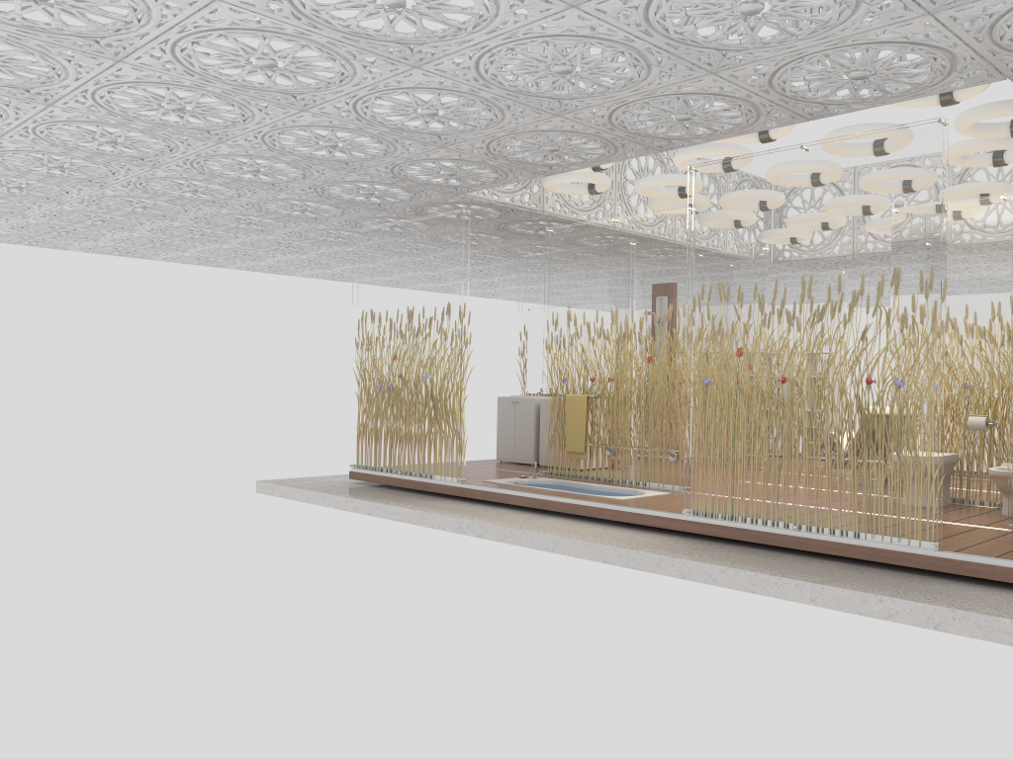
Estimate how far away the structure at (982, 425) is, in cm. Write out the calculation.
Edge pixels: (966, 423), (998, 425)
Actual size ≈ 26.7 cm
Size in the image = √((998 − 966)² + (425 − 423)²) = 32 px
Focal length ≈ 880 px
Depth = focal length × actual size ÷ size in the image = 880 × 26.7 ÷ 32 = 734.2 cm
